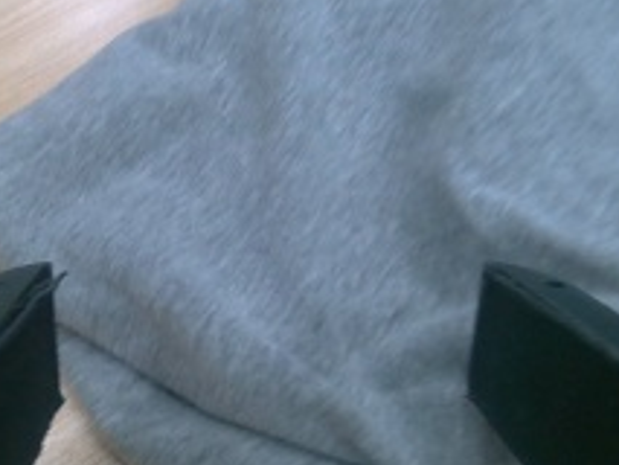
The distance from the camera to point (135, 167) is 0.14 metres.
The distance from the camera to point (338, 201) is 0.14 metres.
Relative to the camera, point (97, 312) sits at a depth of 0.12 metres.
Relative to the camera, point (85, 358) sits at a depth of 0.13 metres.
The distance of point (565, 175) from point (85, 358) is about 0.10 metres.
